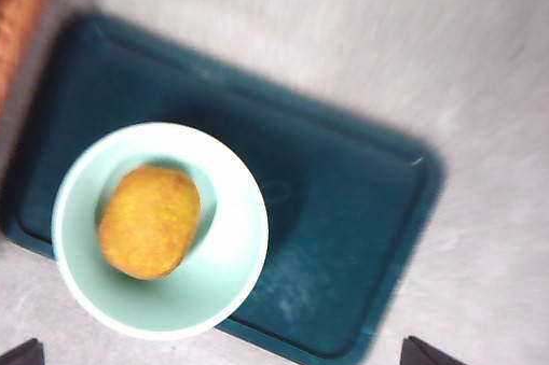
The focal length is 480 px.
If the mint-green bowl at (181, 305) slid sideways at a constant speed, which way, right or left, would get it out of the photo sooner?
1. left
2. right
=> 1. left
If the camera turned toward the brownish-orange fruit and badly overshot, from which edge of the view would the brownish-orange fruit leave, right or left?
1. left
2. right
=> 2. right
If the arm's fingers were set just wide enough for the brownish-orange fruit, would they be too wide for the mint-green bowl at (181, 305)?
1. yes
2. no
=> 2. no
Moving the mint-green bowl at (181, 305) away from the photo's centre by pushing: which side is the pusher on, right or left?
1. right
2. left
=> 1. right
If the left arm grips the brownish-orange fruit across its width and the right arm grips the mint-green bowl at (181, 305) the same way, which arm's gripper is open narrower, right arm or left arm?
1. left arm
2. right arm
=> 1. left arm
